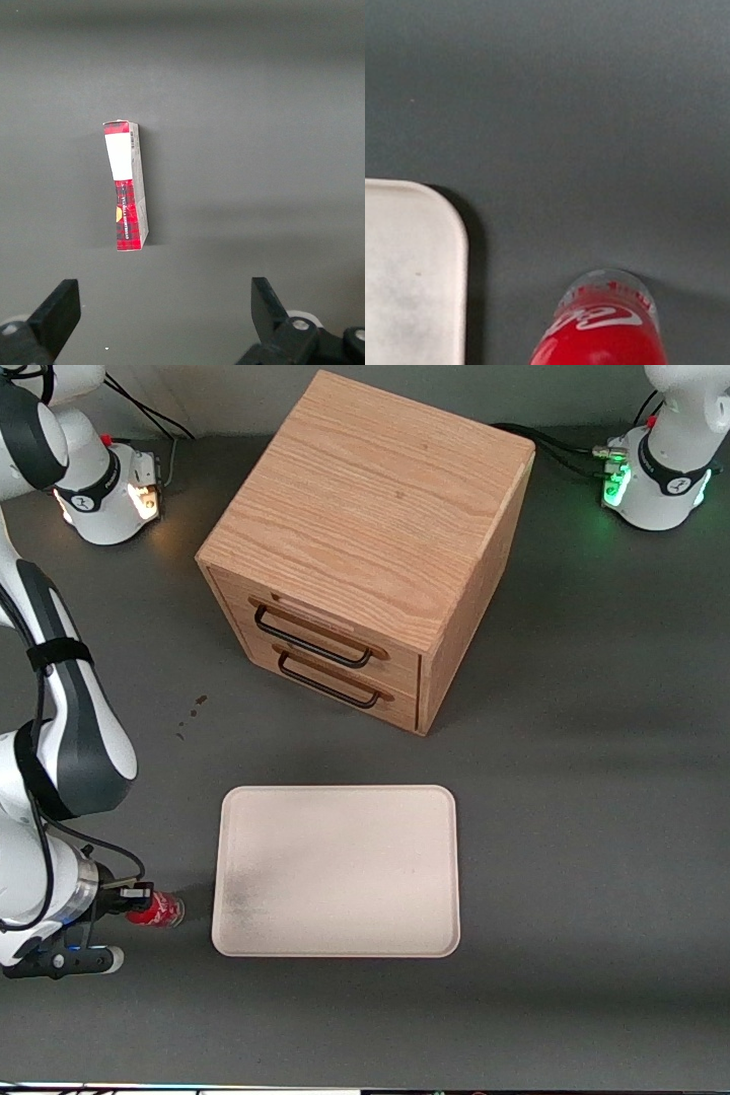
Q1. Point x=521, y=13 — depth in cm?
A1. 30.0 centimeters

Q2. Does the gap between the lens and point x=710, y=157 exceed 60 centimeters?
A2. no

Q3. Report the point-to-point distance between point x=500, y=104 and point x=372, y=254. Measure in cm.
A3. 10.7 centimeters

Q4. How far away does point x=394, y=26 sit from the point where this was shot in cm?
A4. 30.9 centimeters

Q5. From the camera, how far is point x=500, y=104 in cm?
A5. 30.2 centimeters

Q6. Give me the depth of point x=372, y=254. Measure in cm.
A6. 31.2 centimeters

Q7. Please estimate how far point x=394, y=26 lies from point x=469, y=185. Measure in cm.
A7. 9.1 centimeters

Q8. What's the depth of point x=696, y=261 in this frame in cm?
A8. 28.8 centimeters

